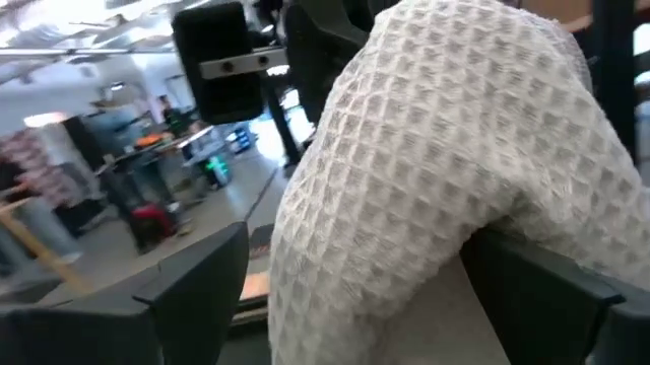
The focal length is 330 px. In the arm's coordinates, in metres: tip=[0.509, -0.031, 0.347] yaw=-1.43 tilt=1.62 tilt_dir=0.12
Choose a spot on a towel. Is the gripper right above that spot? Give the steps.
Towel: at (427, 173)
Going straight down, the gripper lands at: (358, 243)
Offset right in the image ≈ 0.023 m
Offset up in the image ≈ -0.020 m (measured in the arm's xy plane; from this camera angle, the point appears above the landing spot)
Image right, in the arm's axes = (cos(yaw), sin(yaw)) = (cos(-1.43), sin(-1.43)) = (0.140, -0.990)
Image up, in the arm's axes = (-sin(yaw), cos(yaw)) = (0.990, 0.140)
Move = offset right × image right + offset up × image up = 0.023 × (0.140, -0.990) + (-0.020) × (0.990, 0.140) = (-0.017, -0.026) m
New position = tip + move = (0.509, -0.031) + (-0.017, -0.026) = (0.492, -0.057) m
Distance to move = √((-0.017)² + (-0.026)²) = 0.031 m
Lined up (within 0.02 m)? 0.031 ≥ 0.02, so no
